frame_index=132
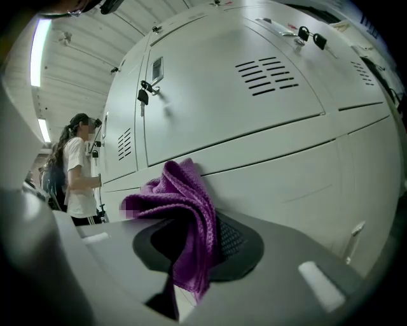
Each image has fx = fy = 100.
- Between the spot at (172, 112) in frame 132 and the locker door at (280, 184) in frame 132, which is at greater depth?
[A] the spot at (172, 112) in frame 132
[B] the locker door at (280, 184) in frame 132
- [A]
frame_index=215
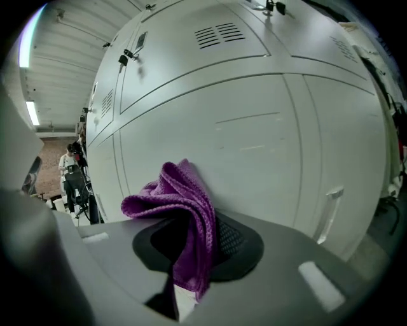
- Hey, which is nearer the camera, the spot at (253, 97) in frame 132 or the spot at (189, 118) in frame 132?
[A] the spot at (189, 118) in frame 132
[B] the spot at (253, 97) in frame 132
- [B]
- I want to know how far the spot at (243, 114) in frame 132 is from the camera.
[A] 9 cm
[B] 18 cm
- [A]
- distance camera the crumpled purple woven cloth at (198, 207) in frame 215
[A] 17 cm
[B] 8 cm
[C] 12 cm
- [B]
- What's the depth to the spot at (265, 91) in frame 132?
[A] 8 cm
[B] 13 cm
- [A]
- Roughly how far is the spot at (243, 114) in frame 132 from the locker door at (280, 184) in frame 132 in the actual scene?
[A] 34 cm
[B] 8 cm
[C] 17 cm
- [B]
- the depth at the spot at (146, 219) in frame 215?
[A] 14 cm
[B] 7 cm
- [B]
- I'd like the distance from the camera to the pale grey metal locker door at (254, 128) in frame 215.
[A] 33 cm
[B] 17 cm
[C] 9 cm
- [C]
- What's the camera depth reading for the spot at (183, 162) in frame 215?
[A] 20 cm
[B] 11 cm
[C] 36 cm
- [B]
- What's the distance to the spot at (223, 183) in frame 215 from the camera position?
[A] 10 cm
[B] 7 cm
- [A]
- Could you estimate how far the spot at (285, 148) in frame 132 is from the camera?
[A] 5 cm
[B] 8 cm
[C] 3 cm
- [B]
